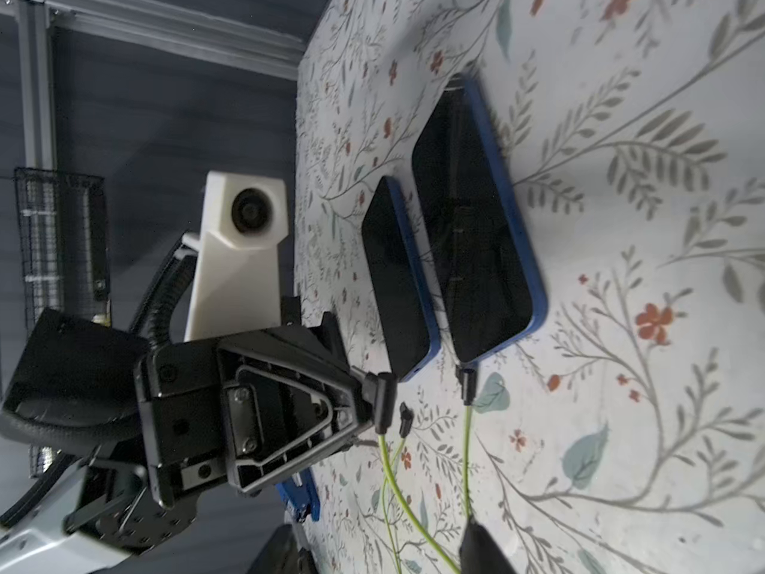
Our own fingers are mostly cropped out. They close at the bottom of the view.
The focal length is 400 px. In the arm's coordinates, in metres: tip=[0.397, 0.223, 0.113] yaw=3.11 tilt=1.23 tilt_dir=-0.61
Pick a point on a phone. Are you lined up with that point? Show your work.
Phone: pixel (408, 321)
Where the gripper would land if lowered vertically: (667, 494)
Offset right in the picture ~ -0.175 m
Offset up in the picture ~ 0.065 m
Picture right, in the arm's axes = (cos(yaw), sin(yaw)) = (cos(3.11), sin(3.11)) = (-1.000, 0.032)
Picture up, in the arm's axes = (-sin(yaw), cos(yaw)) = (-0.032, -1.000)
Move = offset right * picture right + offset up * picture up = -0.175 * (-1.000, 0.032) + 0.065 * (-0.032, -1.000) = (0.173, -0.071) m
Goal = tip + move = (0.397, 0.223) + (0.173, -0.071) = (0.570, 0.152) m
Length of the move = sqrt(0.173**2 + (-0.071)**2) = 0.187 m
Lined up (within 0.02 m)? 0.187 >= 0.02, so no
